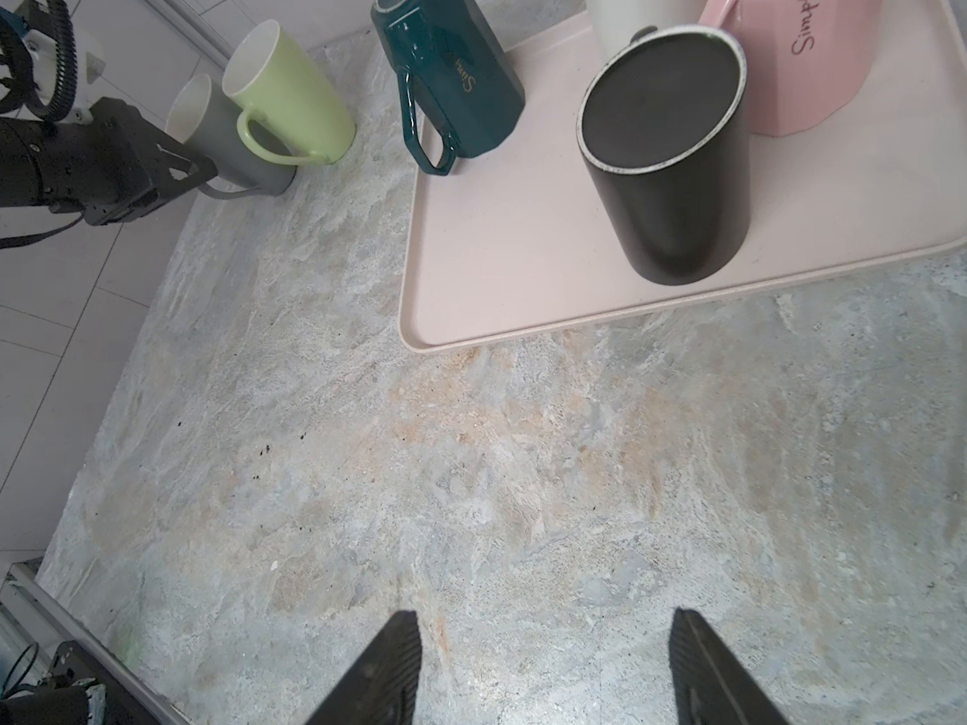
**Question:** With focus locked on the handle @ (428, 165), does the black mug @ (662, 117) sit in front of the focus or behind the focus?
**Answer:** in front of the focus

**Question:** A rangefinder aimed at the black mug @ (662, 117) accidentally measured the dark green mug @ (445, 54) instead. Is the resulting reading for the black mug @ (662, 117) too low or too high?
**Answer:** too high

**Question:** Does the black mug @ (662, 117) sit sideways between the handle and the image's right edge?
**Answer:** yes

**Question:** To list the dark green mug @ (445, 54) after the black mug @ (662, 117) when naming things across the image from one edge to the other, which edge, left or right, do you begin at?
**Answer:** right

**Question:** Starting a slow upward pan at the bottom of the picture, which would a viewer see before the other: the dark green mug @ (445, 54) or the handle?
**Answer:** the handle

